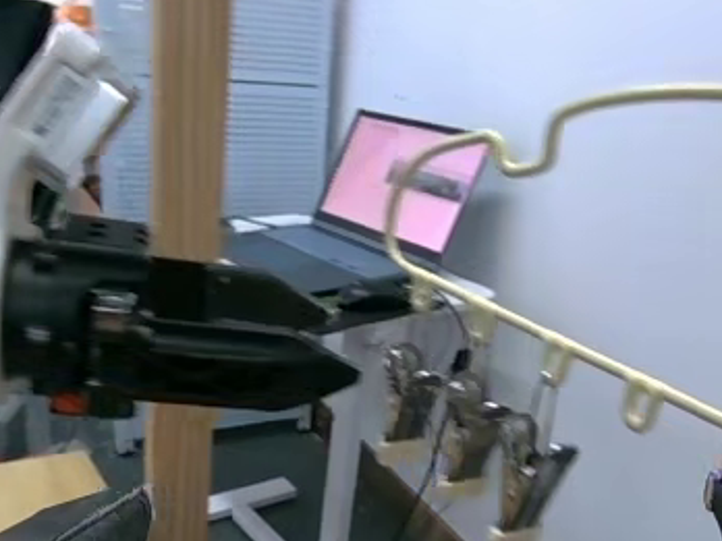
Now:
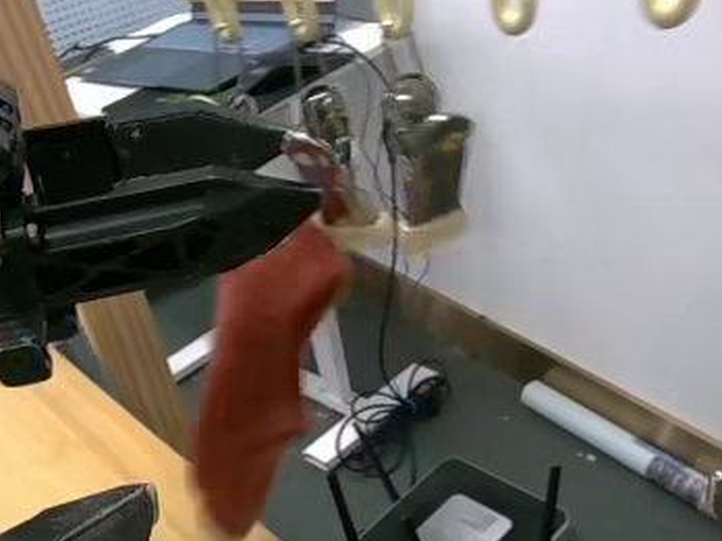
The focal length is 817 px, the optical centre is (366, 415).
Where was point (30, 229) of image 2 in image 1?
moved
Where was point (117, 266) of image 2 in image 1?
moved
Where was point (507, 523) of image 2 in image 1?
out of view
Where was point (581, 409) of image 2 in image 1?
out of view
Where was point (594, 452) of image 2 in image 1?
out of view
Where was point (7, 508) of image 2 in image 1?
out of view
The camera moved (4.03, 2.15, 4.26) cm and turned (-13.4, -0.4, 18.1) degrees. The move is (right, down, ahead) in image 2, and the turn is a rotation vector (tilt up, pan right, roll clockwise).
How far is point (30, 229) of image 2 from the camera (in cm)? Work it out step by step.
In image 1: it moved, so can't triangulate
Depth ≈ 18.6 cm
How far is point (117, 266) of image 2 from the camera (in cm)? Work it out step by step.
In image 1: it moved, so can't triangulate
Depth ≈ 19.5 cm
